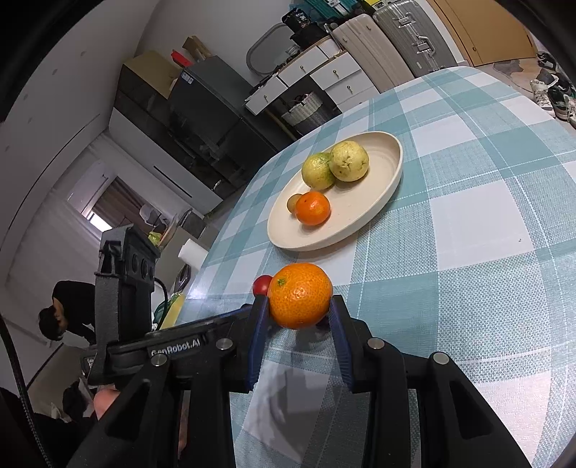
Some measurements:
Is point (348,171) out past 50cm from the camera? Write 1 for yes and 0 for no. 0
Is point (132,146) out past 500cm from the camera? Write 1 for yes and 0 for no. 0
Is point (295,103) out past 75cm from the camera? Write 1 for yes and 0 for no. 1
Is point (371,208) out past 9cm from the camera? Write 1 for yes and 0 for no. 1
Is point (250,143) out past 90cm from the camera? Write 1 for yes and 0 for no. 1
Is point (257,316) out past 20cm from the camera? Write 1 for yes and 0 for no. 0
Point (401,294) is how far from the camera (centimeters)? 15.1
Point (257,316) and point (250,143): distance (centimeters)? 231.6
